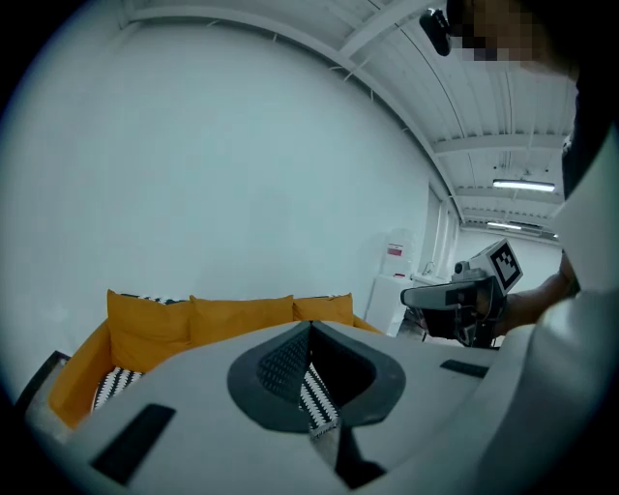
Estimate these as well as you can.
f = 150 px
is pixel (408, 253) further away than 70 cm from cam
yes
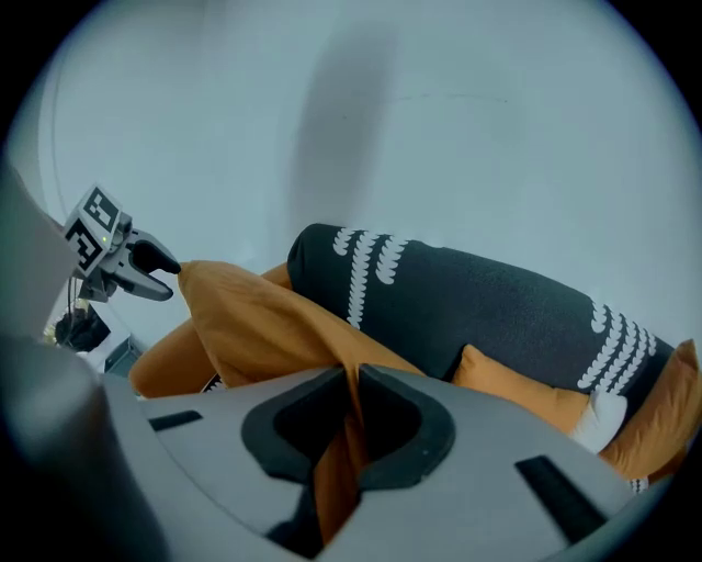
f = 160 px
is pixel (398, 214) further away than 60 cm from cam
no
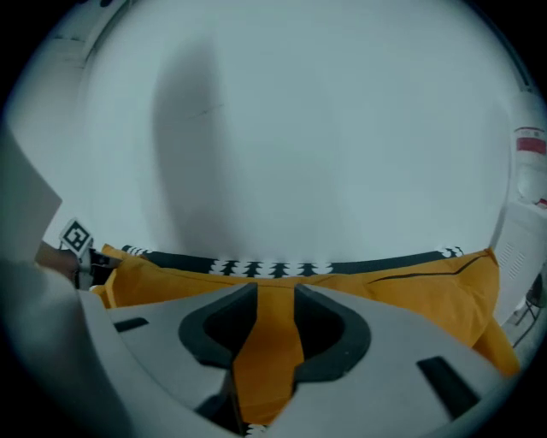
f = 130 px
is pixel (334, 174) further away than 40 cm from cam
no
